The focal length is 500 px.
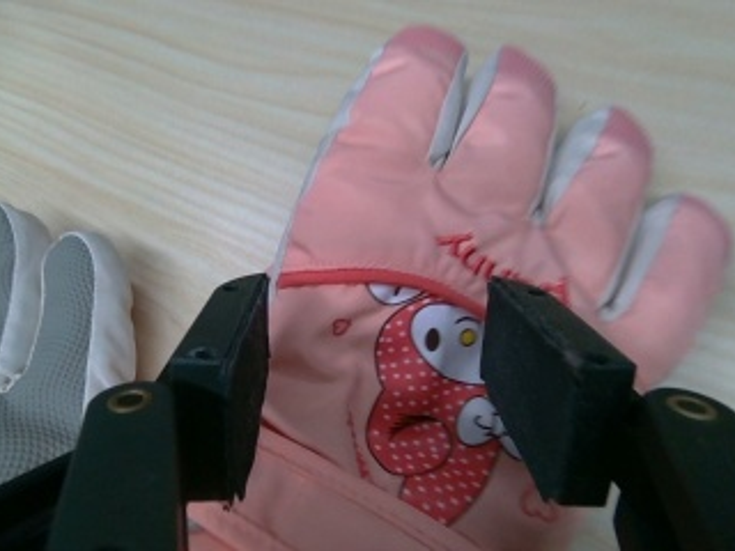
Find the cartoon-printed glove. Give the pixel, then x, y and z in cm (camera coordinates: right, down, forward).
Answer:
(439, 379), at (1.6, 2.3, 11.2)

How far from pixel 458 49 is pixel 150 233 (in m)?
0.124

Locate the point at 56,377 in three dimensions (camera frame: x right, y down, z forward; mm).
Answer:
(-85, 28, 130)

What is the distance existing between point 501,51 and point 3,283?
0.164 m

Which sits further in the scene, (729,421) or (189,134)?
(189,134)

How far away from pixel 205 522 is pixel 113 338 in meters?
0.069

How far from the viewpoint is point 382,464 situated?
105 millimetres

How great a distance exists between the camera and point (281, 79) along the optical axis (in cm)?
20.6

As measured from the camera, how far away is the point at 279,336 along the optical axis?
0.114m

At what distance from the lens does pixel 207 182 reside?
18.9cm

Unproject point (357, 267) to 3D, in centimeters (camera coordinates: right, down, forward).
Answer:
(-0.3, -0.2, 11.4)

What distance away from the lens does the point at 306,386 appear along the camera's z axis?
11.0cm

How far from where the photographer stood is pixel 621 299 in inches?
4.89

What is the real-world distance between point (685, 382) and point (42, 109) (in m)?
0.268

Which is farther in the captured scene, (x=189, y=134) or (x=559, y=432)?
(x=189, y=134)

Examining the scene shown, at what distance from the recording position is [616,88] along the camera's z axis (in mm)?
185

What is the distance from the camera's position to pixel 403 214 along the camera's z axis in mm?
117

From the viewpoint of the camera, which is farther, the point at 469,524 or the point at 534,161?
the point at 534,161
